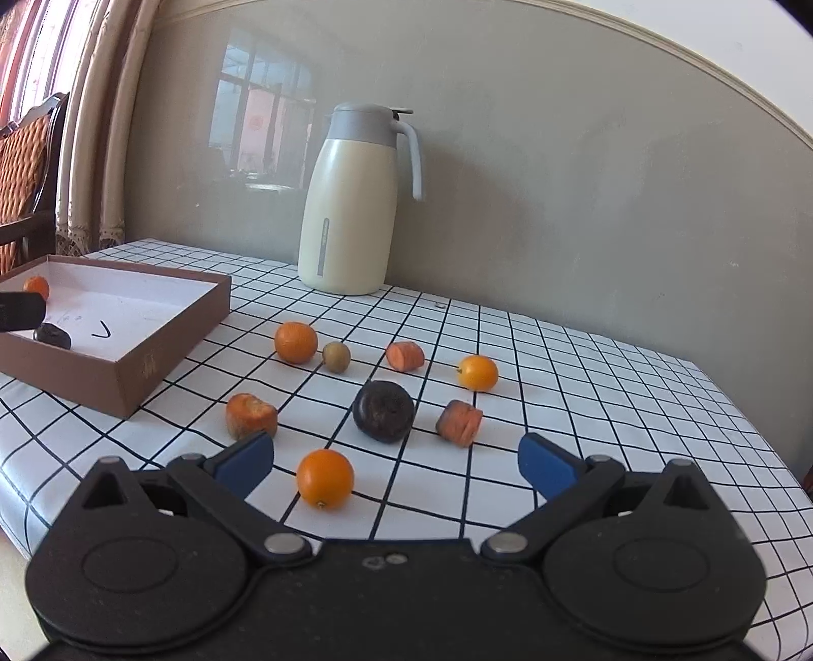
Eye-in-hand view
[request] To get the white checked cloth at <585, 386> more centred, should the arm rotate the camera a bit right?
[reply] yes
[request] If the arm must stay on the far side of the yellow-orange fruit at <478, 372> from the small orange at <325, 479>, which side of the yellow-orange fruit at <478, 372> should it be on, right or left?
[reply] right
